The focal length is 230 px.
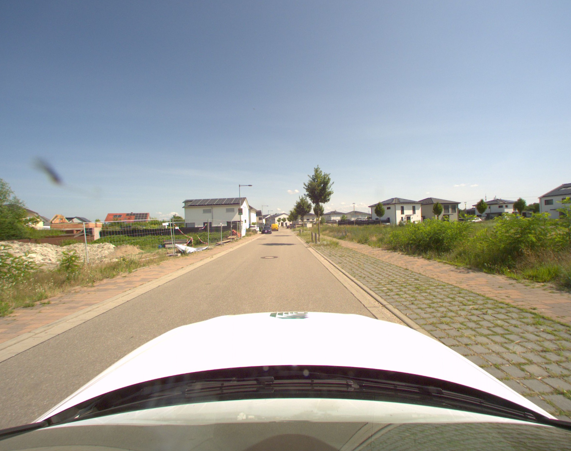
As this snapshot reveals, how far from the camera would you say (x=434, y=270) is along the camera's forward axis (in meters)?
6.69

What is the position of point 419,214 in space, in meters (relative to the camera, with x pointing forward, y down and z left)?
(65.98, -3.16, -37.89)

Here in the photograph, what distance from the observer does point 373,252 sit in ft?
36.5

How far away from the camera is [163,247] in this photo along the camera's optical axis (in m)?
35.0

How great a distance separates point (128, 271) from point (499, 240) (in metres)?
11.8

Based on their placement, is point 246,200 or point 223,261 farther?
point 246,200

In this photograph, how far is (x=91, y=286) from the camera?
237 inches

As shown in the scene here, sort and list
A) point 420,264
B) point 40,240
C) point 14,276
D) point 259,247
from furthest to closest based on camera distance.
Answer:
1. point 40,240
2. point 259,247
3. point 420,264
4. point 14,276

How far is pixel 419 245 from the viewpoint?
414 inches

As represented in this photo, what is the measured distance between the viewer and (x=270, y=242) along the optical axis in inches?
830

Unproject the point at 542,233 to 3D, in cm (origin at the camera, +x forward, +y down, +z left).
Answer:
(592, 21, -653)

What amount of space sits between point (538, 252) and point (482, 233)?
1883mm

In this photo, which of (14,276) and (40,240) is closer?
(14,276)

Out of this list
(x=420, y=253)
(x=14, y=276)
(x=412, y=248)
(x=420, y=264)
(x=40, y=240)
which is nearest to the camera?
(x=14, y=276)

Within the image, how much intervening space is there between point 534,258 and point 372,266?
3.82 m

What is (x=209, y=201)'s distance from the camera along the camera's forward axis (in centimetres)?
4699

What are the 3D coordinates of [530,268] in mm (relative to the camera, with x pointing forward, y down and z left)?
(5420, 971, -5698)

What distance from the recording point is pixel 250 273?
7.46 m

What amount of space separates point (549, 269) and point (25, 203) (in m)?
50.4

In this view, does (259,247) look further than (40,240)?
No

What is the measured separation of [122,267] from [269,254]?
6.44 metres

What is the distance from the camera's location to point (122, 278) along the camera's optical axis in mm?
6902

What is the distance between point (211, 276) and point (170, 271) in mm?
1618
